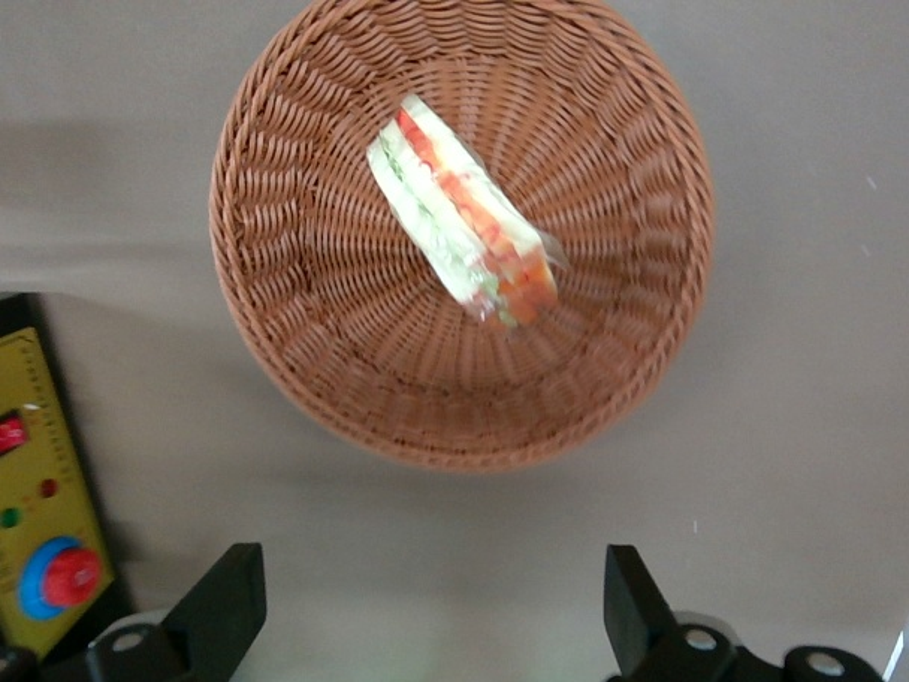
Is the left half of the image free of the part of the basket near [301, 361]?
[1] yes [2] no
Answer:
2
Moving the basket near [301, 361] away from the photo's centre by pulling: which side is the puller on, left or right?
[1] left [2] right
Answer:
1
